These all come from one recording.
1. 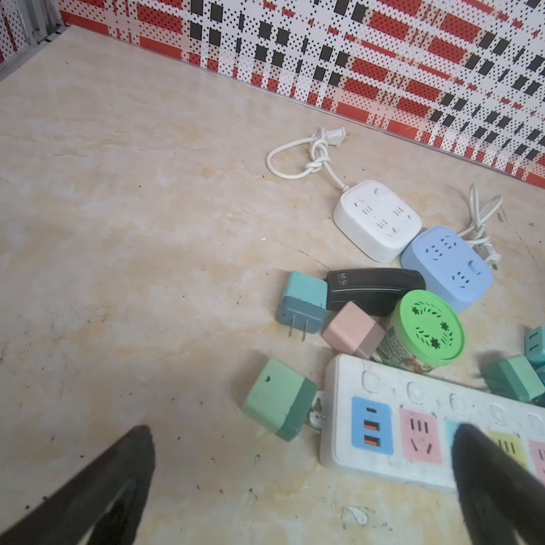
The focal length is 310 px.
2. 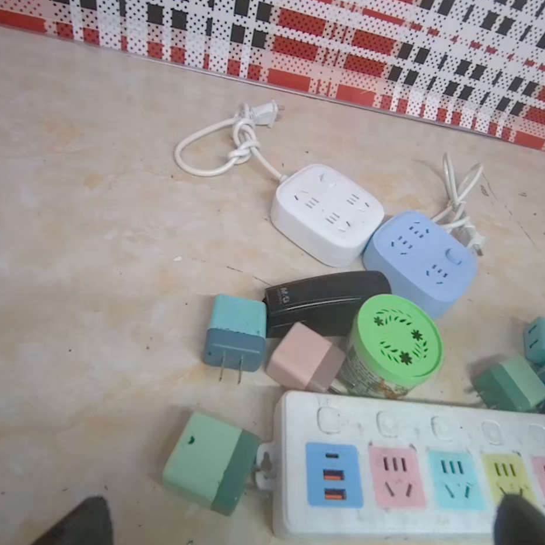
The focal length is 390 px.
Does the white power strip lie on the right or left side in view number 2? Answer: right
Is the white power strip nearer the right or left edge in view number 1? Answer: right
